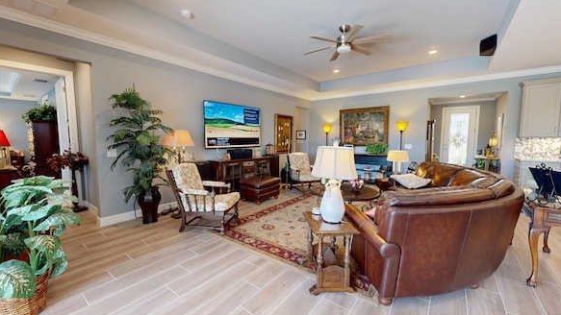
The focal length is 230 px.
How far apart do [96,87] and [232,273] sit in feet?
10.5

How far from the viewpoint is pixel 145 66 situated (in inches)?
148

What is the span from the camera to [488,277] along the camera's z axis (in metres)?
2.34

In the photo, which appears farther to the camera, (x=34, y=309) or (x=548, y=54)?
(x=548, y=54)

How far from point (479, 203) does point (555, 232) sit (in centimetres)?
299

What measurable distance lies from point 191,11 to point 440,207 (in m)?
3.48

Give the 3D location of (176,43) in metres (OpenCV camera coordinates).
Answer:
(-1.56, -1.70, 3.40)

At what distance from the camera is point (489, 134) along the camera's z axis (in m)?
7.43

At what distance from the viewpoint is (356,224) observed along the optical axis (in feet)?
7.08

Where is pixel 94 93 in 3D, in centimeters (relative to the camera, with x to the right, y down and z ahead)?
(-268, -92, 324)

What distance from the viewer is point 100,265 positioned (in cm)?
241

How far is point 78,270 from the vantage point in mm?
2310

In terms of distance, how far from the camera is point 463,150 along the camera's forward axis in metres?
7.89

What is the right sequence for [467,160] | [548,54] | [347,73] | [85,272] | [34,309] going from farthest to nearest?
1. [467,160]
2. [347,73]
3. [548,54]
4. [85,272]
5. [34,309]

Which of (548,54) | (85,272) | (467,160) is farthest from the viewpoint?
(467,160)

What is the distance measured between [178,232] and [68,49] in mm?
2841

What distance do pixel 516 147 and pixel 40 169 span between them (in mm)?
10190

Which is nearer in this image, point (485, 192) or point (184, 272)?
point (485, 192)

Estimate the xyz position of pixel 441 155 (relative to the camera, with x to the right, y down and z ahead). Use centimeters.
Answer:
(548, -9, 824)

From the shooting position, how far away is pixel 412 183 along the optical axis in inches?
161

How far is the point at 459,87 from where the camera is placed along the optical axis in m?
5.70

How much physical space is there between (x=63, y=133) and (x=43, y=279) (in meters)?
3.67

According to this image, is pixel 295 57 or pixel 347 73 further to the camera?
pixel 347 73
